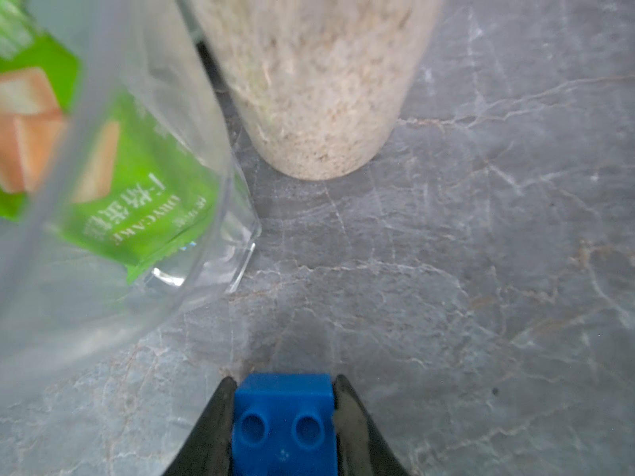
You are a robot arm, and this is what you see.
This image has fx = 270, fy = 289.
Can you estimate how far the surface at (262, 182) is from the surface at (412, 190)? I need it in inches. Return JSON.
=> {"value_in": 2.4}
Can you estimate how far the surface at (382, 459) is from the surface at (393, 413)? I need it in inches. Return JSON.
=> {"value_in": 1.5}
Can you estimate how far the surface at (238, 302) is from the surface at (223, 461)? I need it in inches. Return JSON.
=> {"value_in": 1.9}
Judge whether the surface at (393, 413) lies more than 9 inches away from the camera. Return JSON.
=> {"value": false}
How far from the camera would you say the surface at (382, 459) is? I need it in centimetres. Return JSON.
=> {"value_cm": 6.3}
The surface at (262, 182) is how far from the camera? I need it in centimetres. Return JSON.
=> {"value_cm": 11.3}
